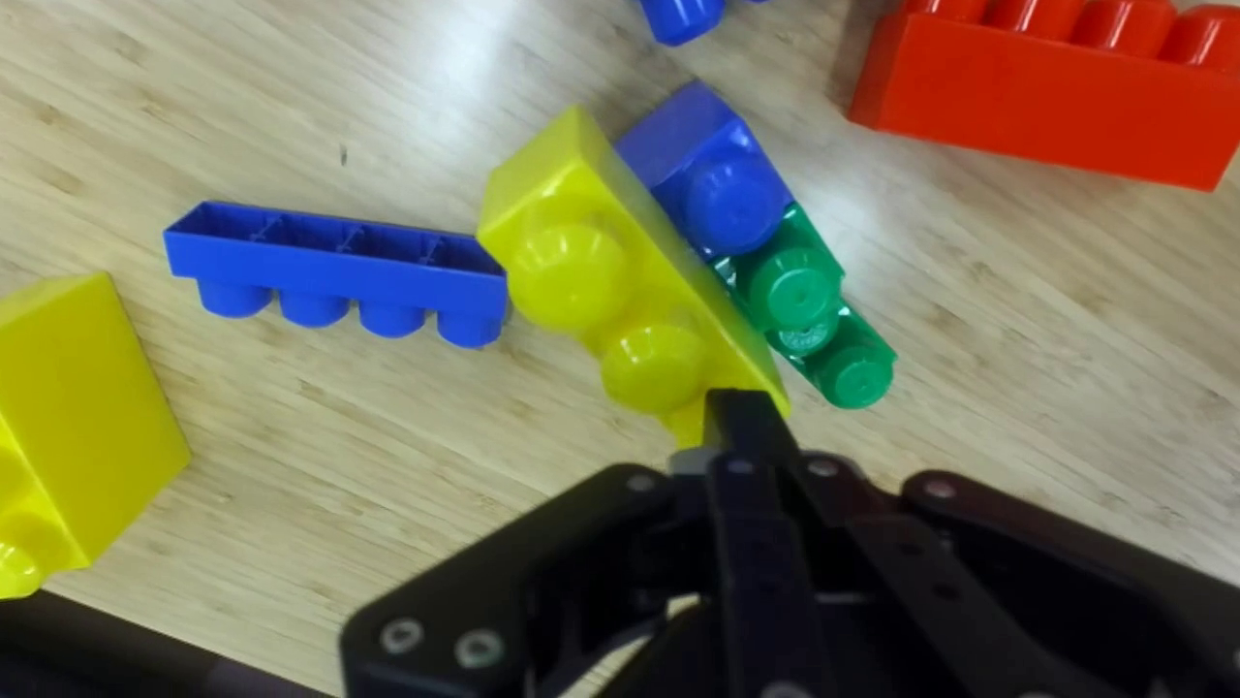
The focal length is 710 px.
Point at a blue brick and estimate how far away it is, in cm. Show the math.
Location: (338, 263)
Edge pixels: (328, 324), (341, 218)
Apparent size = √((341 - 328)² + (324 - 218)²) = 107 px
Actual size ≈ 4.5 cm
Distance from the camera = focal length · actual size / apparent size = 710 · 4.5 / 107 = 29.9 cm
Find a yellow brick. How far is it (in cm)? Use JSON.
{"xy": [621, 280], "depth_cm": 16.6}
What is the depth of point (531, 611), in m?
0.094
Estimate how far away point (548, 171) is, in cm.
16.6
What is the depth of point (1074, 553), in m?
0.104
